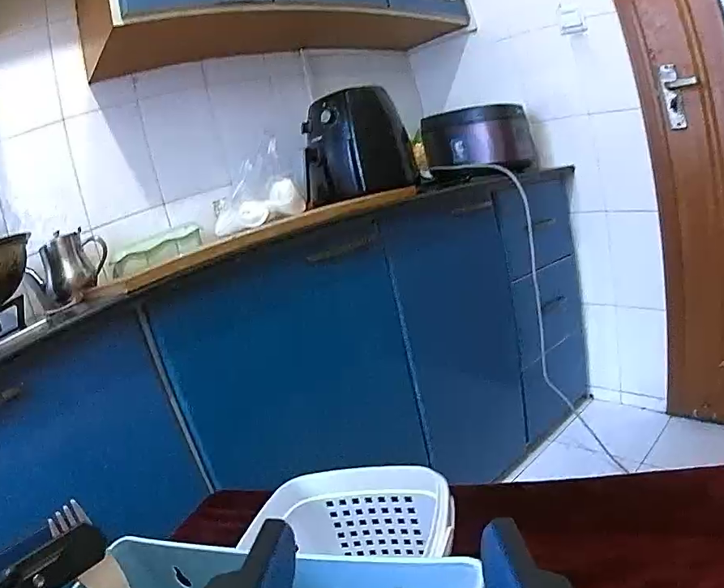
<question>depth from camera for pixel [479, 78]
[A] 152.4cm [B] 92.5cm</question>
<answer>[A]</answer>
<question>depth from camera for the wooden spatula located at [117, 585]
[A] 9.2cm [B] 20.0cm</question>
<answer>[B]</answer>
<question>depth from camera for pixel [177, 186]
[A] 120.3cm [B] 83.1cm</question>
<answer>[A]</answer>
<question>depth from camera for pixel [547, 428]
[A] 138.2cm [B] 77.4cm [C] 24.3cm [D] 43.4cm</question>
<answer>[A]</answer>
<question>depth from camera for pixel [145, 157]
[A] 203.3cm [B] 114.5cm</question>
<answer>[B]</answer>
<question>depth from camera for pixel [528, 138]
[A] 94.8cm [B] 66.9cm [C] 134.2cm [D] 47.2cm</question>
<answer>[C]</answer>
